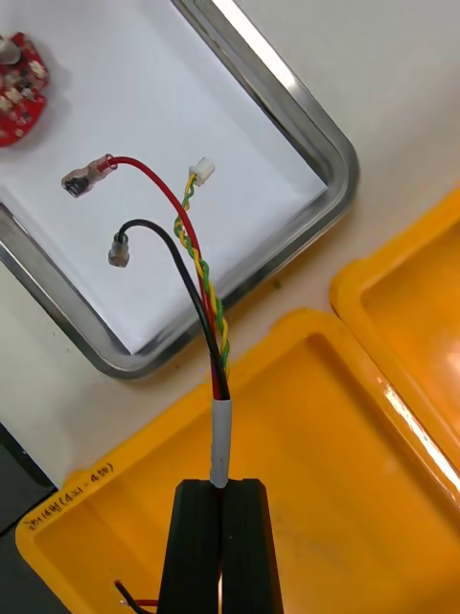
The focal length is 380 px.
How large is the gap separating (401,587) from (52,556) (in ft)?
1.008

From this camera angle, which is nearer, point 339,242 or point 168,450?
point 339,242

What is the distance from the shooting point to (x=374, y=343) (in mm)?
250

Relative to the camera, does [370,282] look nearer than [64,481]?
Yes

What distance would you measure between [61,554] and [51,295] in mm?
214

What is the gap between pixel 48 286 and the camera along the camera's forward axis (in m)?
0.305

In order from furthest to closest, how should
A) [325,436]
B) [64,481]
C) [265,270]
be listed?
[64,481] > [325,436] > [265,270]

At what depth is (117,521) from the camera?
1.163 ft

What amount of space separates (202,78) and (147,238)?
0.133 meters

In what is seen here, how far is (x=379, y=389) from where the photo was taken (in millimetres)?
253

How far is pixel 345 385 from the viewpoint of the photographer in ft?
1.048

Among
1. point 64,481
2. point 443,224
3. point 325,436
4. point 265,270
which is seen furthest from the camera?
point 64,481

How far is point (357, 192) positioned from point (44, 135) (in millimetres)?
260

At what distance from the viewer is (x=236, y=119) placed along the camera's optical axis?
297 millimetres

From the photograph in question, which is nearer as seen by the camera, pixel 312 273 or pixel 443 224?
pixel 443 224

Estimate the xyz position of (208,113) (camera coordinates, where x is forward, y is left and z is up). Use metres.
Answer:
(0.298, 0.011, 0.153)

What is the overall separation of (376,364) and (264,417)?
118 millimetres

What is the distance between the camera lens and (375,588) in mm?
343

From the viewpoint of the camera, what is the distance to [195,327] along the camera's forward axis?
0.297 meters

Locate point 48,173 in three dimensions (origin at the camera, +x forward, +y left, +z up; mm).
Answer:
(315, 145, 112)

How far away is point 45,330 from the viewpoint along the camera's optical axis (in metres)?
0.339

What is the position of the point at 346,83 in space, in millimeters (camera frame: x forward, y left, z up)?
(289, -96, 172)

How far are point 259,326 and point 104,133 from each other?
7.99 inches
